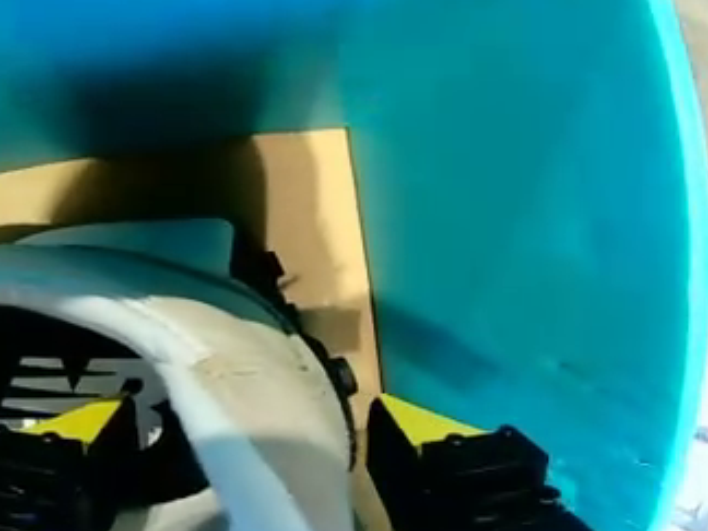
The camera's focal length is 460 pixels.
<question>What is the depth value of the heel collar at <269, 505> in m?</question>
<answer>Maybe 0.050 m.</answer>
<question>Roughly how far is the heel collar at <269, 505> from the surface at <341, 108> in the actual scene in m?</question>
<answer>approx 0.121 m</answer>
<question>Tell me the distance from the viewpoint to the surface at <593, 298>. (in m)</question>
<answer>Around 0.085 m.</answer>
